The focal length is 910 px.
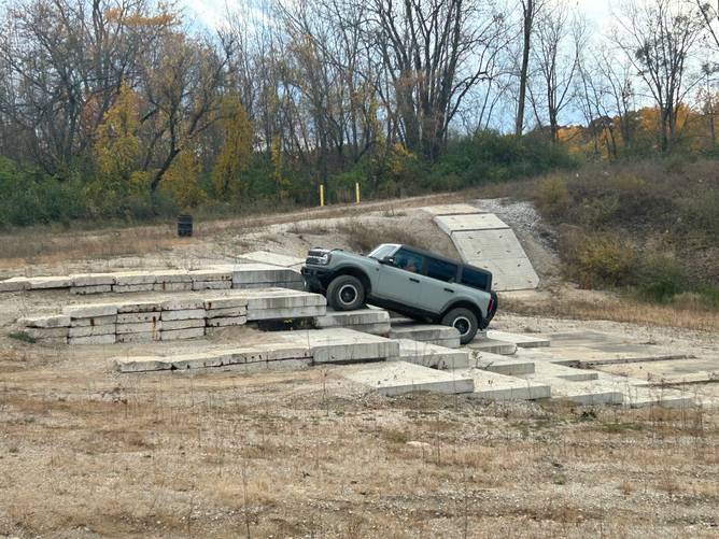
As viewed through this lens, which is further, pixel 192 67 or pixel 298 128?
pixel 298 128

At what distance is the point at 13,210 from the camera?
116 feet

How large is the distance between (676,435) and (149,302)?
821 cm

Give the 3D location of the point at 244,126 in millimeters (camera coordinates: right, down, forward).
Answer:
(-6187, -7727, 49125)

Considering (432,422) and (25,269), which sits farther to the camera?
(25,269)

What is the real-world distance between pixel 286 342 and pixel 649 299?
20.5 meters

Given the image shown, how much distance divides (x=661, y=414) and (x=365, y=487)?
622 cm

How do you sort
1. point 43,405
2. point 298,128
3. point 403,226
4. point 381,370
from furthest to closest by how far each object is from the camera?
1. point 298,128
2. point 403,226
3. point 381,370
4. point 43,405

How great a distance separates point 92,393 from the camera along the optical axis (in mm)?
10992

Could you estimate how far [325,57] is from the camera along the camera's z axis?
54.1 metres

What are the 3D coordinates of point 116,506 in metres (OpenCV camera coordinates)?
(-1.80, 1.75, 6.73)

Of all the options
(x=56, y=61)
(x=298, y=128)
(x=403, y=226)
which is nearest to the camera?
(x=403, y=226)

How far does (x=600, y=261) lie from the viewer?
1303 inches

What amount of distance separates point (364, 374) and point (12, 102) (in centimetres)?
4079

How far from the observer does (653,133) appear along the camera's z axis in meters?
60.3

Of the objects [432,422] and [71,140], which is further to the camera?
[71,140]

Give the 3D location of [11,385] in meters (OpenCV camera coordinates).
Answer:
(-4.29, 1.43, 11.21)

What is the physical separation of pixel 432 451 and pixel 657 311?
69.3ft

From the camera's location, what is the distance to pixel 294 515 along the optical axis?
6.85 metres

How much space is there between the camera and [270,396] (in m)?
11.4

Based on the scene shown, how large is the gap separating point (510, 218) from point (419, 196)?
10.1 meters

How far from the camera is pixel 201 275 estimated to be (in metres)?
17.6

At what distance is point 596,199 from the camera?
127ft
